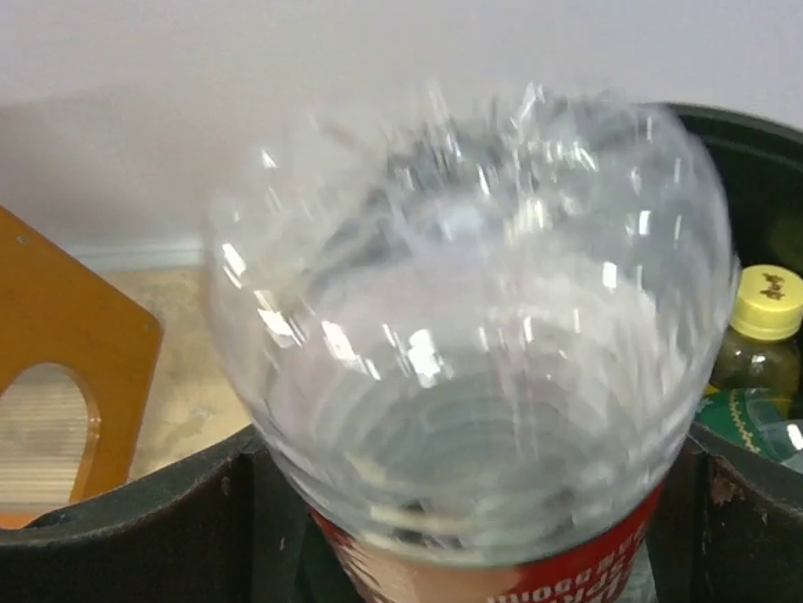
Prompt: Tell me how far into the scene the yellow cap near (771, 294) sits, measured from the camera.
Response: 241 mm

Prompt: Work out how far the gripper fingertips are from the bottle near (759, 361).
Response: 153 mm

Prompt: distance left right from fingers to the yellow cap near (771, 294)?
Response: 120 mm to the right

